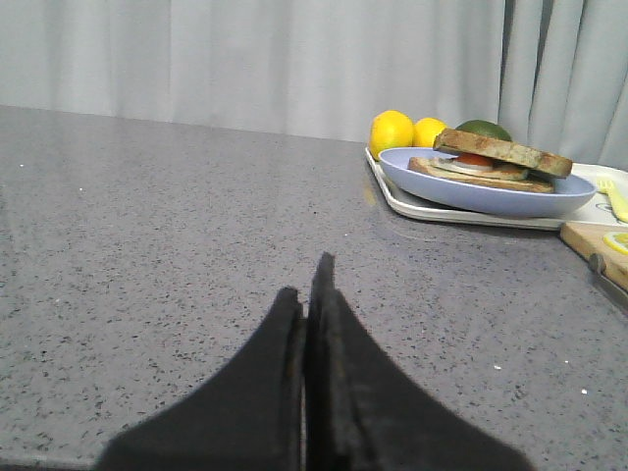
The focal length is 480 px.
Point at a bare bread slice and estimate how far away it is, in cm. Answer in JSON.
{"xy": [454, 141], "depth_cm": 50.2}
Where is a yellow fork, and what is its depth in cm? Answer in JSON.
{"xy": [604, 183], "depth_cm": 63.6}
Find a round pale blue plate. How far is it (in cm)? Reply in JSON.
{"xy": [454, 193], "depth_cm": 44.3}
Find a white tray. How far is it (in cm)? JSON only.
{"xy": [408, 205], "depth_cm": 46.2}
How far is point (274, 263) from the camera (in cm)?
35.6
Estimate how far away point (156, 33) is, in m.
0.724
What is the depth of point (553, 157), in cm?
49.1
